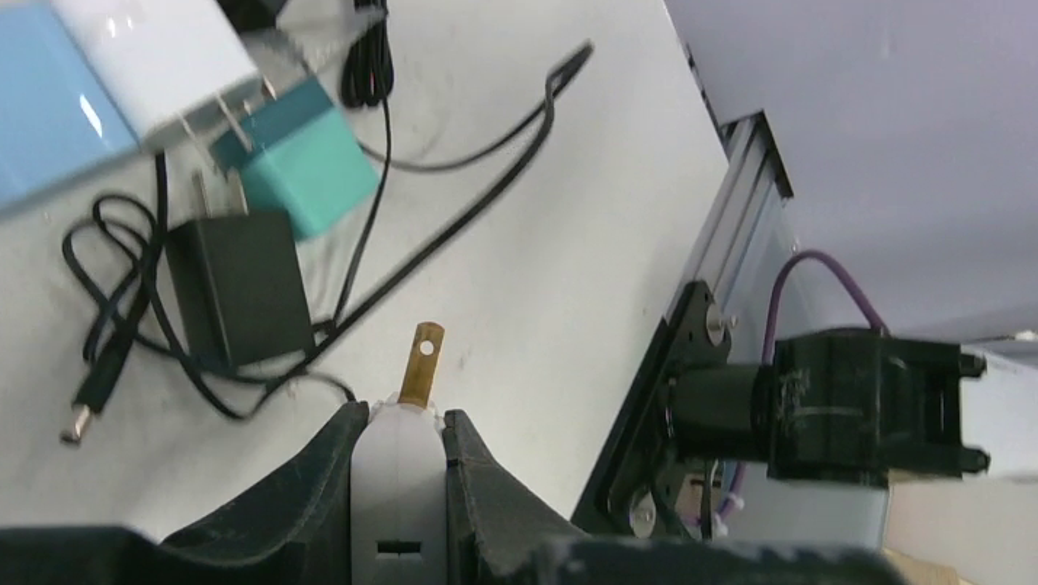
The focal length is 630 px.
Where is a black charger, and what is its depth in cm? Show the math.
Position in the image: (234, 264)
Opposite edges: (174, 280), (296, 253)
Size in pixels = sqrt((296 - 174)**2 + (280 - 253)**2) = 125 px
True size ~ 3.9 cm
Depth = focal length * true size / size in pixels = 630 * 3.9 / 125 = 19.7 cm
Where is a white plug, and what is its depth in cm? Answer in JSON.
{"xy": [157, 38], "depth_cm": 17.3}
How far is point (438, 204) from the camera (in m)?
0.289
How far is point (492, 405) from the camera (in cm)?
30.6
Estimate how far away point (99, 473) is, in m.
0.188
